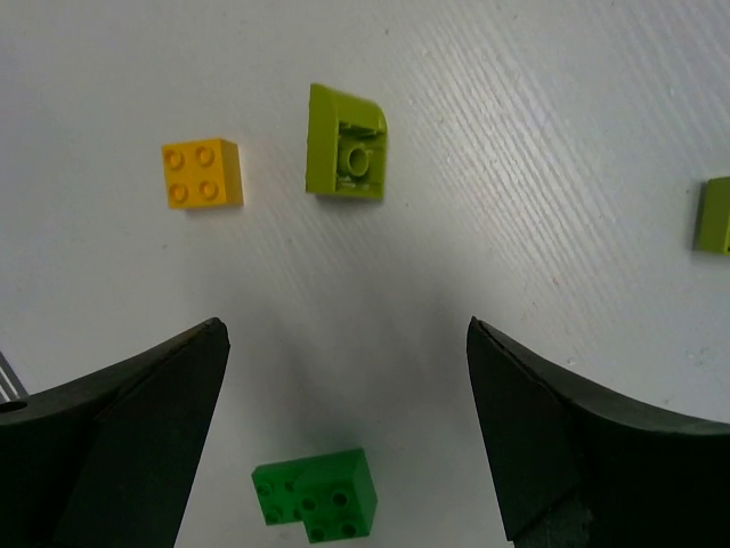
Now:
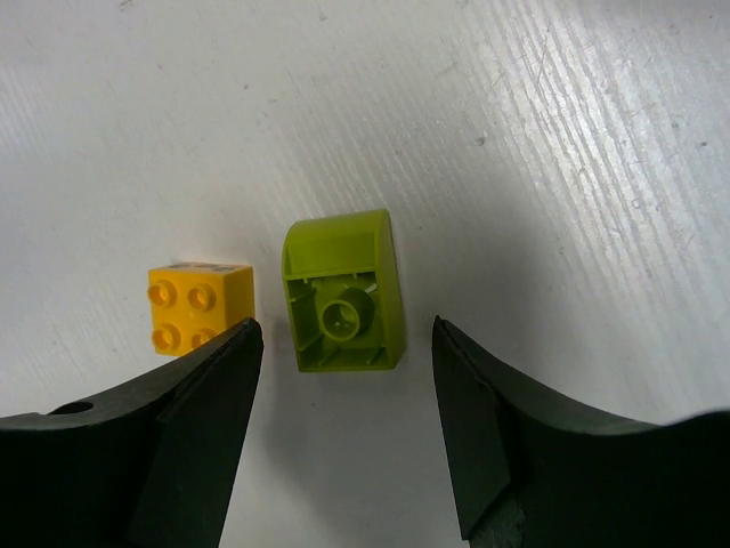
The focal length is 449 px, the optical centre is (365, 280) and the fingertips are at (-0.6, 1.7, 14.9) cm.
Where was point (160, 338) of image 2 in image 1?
[173, 194]
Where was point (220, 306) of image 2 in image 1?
[218, 162]
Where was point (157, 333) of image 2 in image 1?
[171, 190]
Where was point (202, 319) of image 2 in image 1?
[204, 173]
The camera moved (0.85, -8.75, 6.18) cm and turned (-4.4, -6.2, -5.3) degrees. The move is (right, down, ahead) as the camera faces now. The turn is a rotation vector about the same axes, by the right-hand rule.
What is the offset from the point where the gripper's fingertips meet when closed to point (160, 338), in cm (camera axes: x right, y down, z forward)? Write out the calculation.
In image 1: (173, 194)
Lens distortion: small
Corrected for the turn = (173, 194) rotated by (4.4, 6.2, 5.3) degrees = (235, 147)
Disparity in y = 147 − 338 = -191 px
Pixels from centre = 147 − 280 = -133 px
Depth = (focal length × move down − pixels from centre × move ahead) / disparity = (449 × (-8.75) − (-133) × 6.18) / (-191) = (-3928.75 − (-821.94)) / (-191) = -3106.81 / (-191) = 16.3 cm
Right of the camera = (x − centre x) × depth / focal length = (160 − 365) × 16.3 / 449 = -7.4 cm
Down from the camera = (y − centre y) × depth / focal length = (338 − 280) × 16.3 / 449 = 2.1 cm
From the fingertips = (right, down, depth) − fingertips = (-7.4, 2.1, 16.3) − (-0.6, 1.7, 14.9) = (-6.8, 0.4, 1.4) cm
Would closing now pinch that exact spot? no
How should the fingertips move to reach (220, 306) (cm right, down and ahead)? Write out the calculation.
In image 1: (218, 162)
Lens distortion: small
Corrected for the turn = (218, 162) rotated by (4.4, 6.2, 5.3) degrees = (280, 117)
Disparity in y = 117 − 306 = -189 px
Pixels from centre = 117 − 280 = -163 px
Depth = (focal length × move down − pixels from centre × move ahead) / disparity = (449 × (-8.75) − (-163) × 6.18) / (-189) = (-3928.75 − (-1007.34)) / (-189) = -2921.41 / (-189) = 15.5 cm
Right of the camera = (x − centre x) × depth / focal length = (220 − 365) × 15.5 / 449 = -5.0 cm
Down from the camera = (y − centre y) × depth / focal length = (306 − 280) × 15.5 / 449 = 0.9 cm
From the fingertips = (right, down, depth) − fingertips = (-5.0, 0.9, 15.5) − (-0.6, 1.7, 14.9) = (-4.4, -0.8, 0.6) cm
Would closing now pinch that exact spot? maybe
